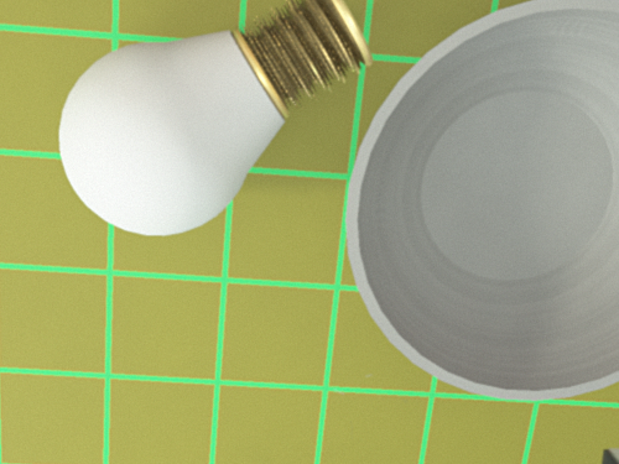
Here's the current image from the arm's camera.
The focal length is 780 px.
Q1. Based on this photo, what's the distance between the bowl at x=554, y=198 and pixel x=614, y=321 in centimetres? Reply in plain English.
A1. ~3.9cm

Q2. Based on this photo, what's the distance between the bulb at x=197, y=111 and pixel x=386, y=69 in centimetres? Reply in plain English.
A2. ~6.7cm

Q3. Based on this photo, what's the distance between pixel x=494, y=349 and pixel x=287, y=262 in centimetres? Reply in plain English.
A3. ~6.5cm

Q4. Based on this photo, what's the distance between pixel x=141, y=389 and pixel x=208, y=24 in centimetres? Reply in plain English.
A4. ~11.3cm

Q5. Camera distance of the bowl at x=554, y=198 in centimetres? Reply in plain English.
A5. Roughly 23.1cm.

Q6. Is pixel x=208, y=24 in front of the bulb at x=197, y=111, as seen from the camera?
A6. no

